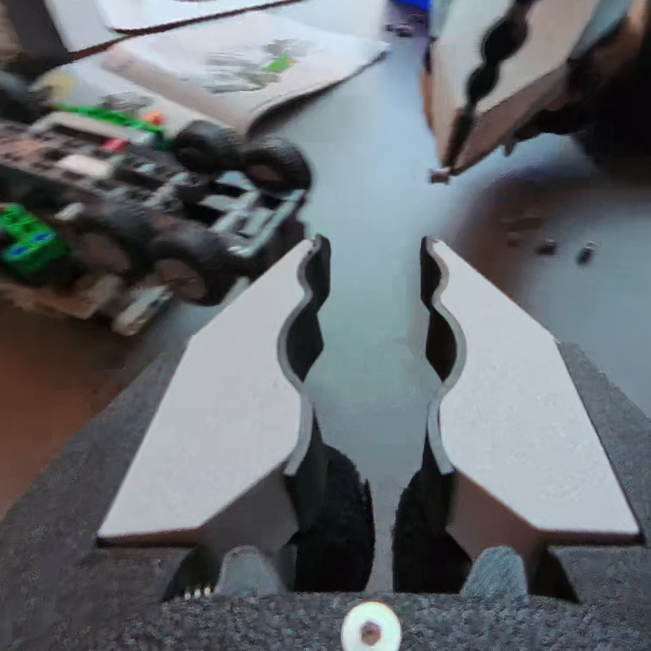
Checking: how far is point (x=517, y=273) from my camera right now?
From the lens, point (x=517, y=273) is about 263 mm away.

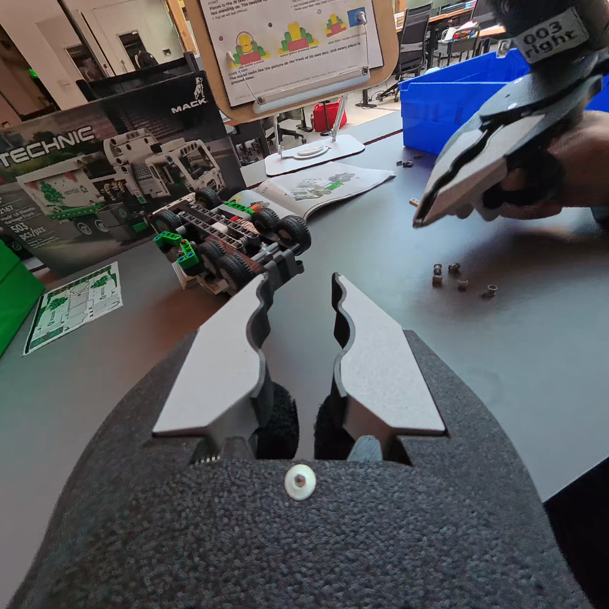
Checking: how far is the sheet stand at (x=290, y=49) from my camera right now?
From the lens, the sheet stand at (x=290, y=49) is about 443 mm away.

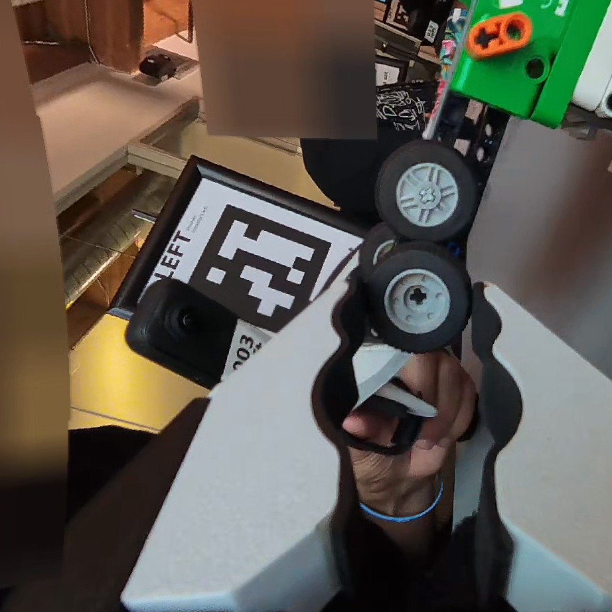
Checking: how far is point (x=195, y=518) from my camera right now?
From the lens, point (x=195, y=518) is about 76 mm away.

